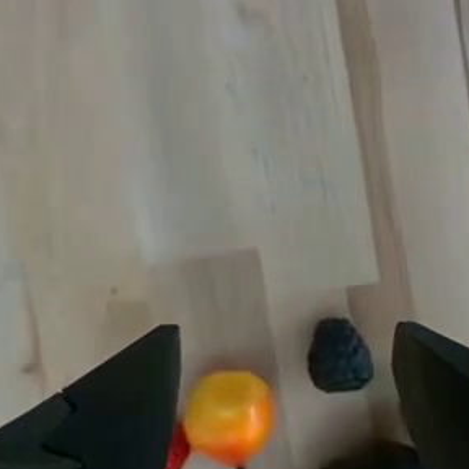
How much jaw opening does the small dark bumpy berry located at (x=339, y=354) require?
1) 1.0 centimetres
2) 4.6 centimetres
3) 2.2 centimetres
3) 2.2 centimetres
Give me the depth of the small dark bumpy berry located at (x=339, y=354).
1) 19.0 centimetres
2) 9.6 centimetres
1) 19.0 centimetres
